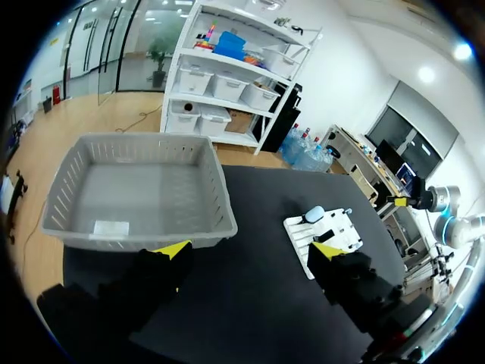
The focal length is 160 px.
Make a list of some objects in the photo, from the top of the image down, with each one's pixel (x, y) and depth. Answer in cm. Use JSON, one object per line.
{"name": "white metal shelf", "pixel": [197, 53], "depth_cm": 89.1}
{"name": "white storage bin", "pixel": [276, 61], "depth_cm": 111.4}
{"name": "white storage bin", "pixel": [195, 79], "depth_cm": 107.4}
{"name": "white storage bin", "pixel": [225, 86], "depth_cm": 121.4}
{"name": "white storage bin", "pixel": [256, 97], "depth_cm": 135.4}
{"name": "white metal shelf", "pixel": [208, 98], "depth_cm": 123.1}
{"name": "white storage bin", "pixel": [180, 120], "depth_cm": 131.8}
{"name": "white storage bin", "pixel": [213, 121], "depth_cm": 145.5}
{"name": "cardboard box", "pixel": [240, 122], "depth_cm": 172.5}
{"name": "large water bottle", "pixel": [292, 134], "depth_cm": 197.1}
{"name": "white metal shelf", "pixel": [248, 139], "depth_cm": 183.7}
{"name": "large water bottle", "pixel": [292, 152], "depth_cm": 200.8}
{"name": "large water bottle", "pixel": [311, 160], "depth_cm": 177.9}
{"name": "white plastic board", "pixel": [345, 238], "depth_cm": 40.9}

